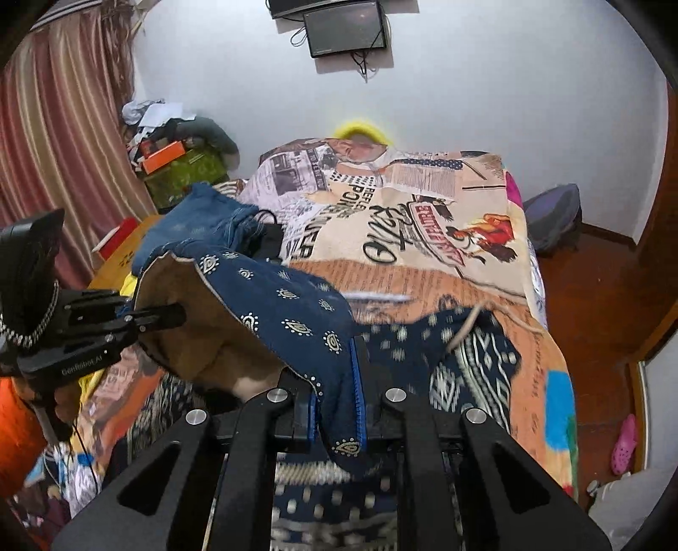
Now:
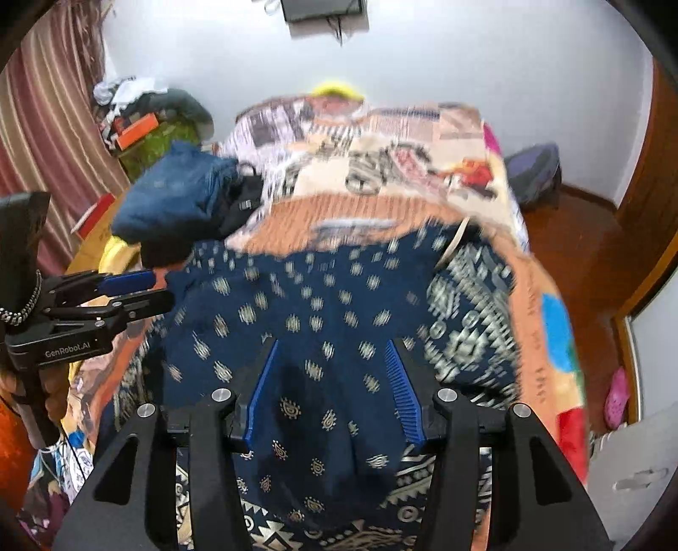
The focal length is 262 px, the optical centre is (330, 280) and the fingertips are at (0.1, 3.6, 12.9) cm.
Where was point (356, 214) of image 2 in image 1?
[371, 287]
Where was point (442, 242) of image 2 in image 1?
[450, 332]
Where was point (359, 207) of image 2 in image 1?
[375, 279]
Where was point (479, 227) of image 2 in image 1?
[491, 311]
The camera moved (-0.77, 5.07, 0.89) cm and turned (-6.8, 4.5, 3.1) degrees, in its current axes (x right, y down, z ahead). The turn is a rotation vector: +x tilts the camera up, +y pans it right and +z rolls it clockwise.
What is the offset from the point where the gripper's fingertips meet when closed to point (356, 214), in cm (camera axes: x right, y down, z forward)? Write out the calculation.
Same point in image 1: (371, 287)
Lens distortion: small
Corrected for the turn = (371, 287) rotated by (6.8, -4.5, -3.1) degrees = (350, 254)
Disparity in y = 254 − 214 = 40 px
Pixels from centre = 254 − 280 = -26 px
Depth = (focal length × move down − pixels from centre × move ahead) ÷ disparity = (262 × 5.07 − (-26) × 0.89) ÷ 40 = (1328.34 − (-23.14)) ÷ 40 = 1351.48 ÷ 40 = 33.8 cm
Right of the camera ≈ 3.4 cm
Down from the camera ≈ -8.8 cm
Offset = (right, down, depth) − fingertips = (3.4, -8.8, 33.8) − (0.1, 3.6, 12.9) = (3.3, -12.4, 20.9) cm
Between the fingers? no
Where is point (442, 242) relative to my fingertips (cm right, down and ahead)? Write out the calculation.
Same point in image 1: (450, 332)
Lens distortion: too large to triangulate
Estimated depth ≈ 22.4 cm
Right of the camera ≈ 10.3 cm
Down from the camera ≈ -3.5 cm
Offset = (right, down, depth) − fingertips = (10.3, -3.5, 22.4) − (0.1, 3.6, 12.9) = (10.2, -7.1, 9.5) cm
Between the fingers? no
